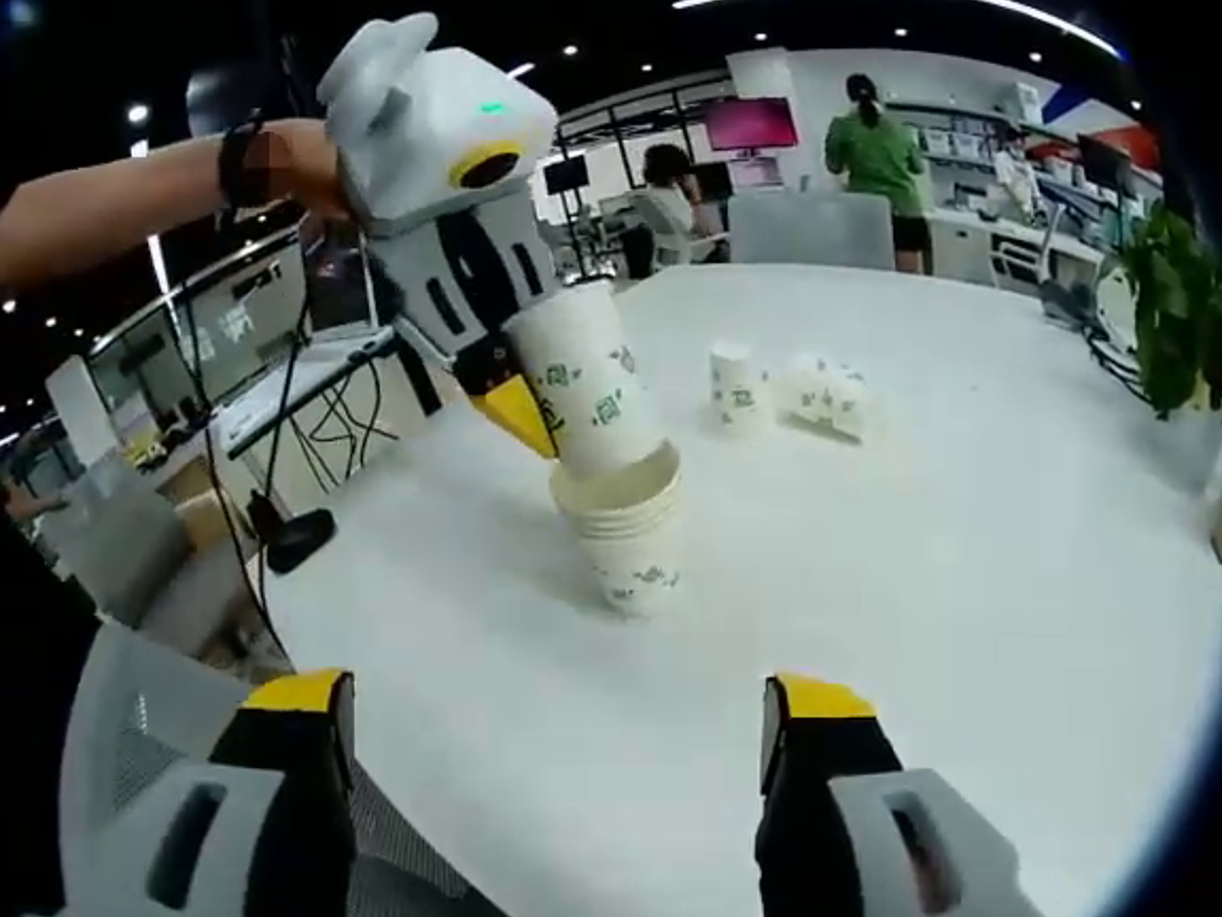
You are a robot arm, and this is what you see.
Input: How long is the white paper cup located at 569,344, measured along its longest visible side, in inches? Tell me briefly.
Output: The overall length of the white paper cup located at 569,344 works out to 3.2 inches.
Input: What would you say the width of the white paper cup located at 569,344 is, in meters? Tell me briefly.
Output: The width across the white paper cup located at 569,344 works out to 0.046 meters.
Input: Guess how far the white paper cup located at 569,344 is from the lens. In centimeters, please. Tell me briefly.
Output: Measured from the camera, the white paper cup located at 569,344 is 18.9 centimeters away.
